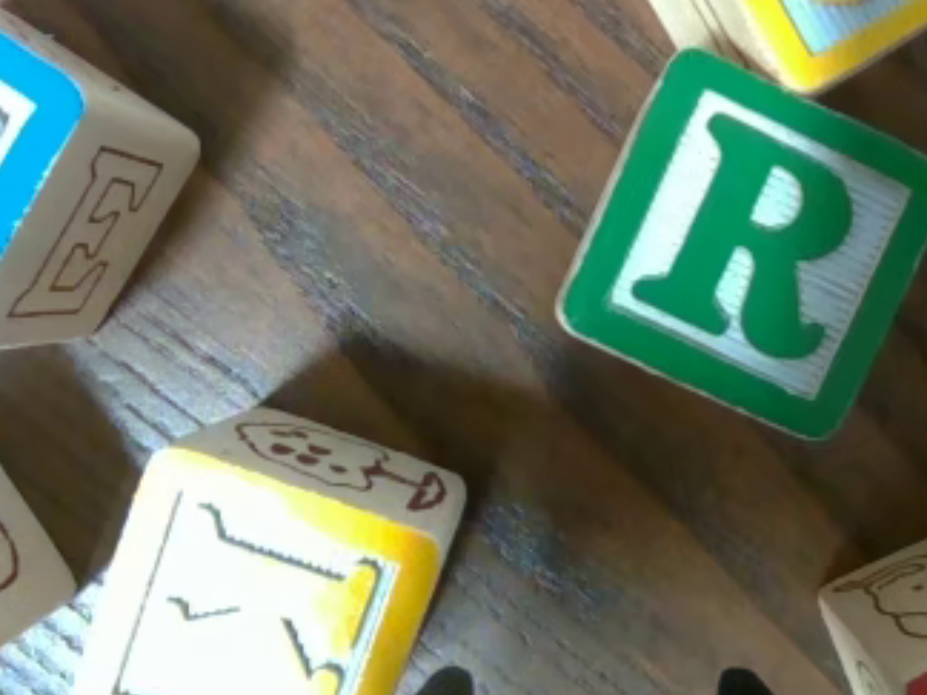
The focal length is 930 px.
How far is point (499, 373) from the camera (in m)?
0.12
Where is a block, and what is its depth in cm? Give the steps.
Position in the image: (771, 207)
Edge pixels: (610, 181), (894, 310)
Size in pixels = sqrt((894 - 610)^2 + (310 - 181)^2) = 312 px
Actual size ≈ 3.0 cm
Distance from the camera = focal length * actual size / size in pixels = 930 * 3.0 / 312 = 8.9 cm
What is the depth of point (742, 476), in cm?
12.2
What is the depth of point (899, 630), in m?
0.10
